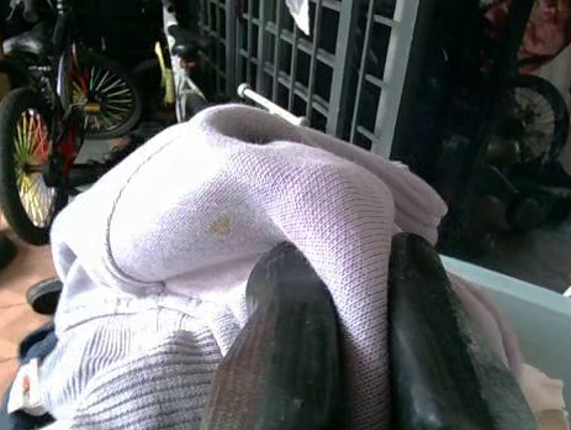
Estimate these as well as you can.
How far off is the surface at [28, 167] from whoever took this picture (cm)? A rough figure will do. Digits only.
142

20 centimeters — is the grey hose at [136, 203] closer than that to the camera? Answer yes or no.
not visible

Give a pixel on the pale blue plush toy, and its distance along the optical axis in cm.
not in this picture

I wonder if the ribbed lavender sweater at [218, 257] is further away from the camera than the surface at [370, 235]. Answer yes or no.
yes

